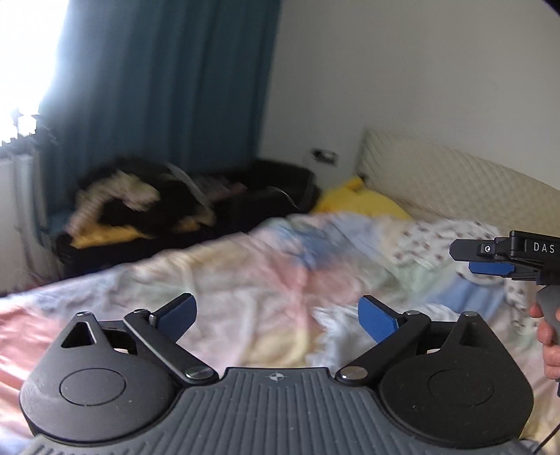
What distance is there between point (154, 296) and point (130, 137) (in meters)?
1.249

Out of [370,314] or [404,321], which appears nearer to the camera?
[404,321]

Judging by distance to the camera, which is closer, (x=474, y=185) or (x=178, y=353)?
(x=178, y=353)

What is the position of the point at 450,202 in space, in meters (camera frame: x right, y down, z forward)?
(0.857, -0.166, 1.082)

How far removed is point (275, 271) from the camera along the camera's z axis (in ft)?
2.287

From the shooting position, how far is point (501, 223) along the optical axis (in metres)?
0.898

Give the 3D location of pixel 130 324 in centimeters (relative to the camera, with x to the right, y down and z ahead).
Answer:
(-5.5, 3.3, 8.4)

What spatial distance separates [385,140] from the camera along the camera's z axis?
4.285 ft

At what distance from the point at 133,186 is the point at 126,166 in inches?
8.37

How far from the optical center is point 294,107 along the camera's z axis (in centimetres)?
177.6

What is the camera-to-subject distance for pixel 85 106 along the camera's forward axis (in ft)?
3.393

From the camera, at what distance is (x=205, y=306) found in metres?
0.545

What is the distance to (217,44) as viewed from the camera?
143.7cm

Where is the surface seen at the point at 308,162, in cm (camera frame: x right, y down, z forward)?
(22.7, -51.7, 179.3)

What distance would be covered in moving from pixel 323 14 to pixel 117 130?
63.81 inches

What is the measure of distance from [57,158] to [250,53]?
153.1cm

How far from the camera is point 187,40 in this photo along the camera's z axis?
4.174 feet

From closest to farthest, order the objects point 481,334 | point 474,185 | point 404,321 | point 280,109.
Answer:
point 481,334 → point 404,321 → point 474,185 → point 280,109

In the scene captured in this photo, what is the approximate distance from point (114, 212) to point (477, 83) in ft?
6.484

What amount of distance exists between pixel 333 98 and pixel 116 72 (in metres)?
1.369

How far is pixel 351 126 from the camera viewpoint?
1.505 metres

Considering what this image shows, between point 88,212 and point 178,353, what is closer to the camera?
point 178,353

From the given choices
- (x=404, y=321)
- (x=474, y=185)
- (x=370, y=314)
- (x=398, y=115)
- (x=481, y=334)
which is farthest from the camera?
(x=398, y=115)
